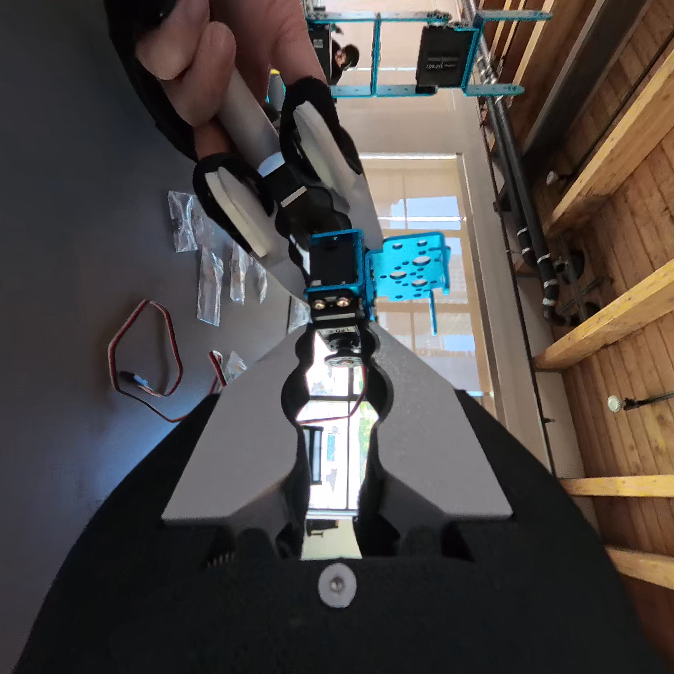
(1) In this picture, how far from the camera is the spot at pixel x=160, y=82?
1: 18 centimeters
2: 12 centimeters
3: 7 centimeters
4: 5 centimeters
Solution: 1
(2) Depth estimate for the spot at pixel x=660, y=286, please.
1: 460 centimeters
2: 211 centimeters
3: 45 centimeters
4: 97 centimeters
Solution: 2
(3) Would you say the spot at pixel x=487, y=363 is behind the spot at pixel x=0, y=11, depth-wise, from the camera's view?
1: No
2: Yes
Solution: 2
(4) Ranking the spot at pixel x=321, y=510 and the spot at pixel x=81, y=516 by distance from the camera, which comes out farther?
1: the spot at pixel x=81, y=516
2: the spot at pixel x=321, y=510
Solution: 2
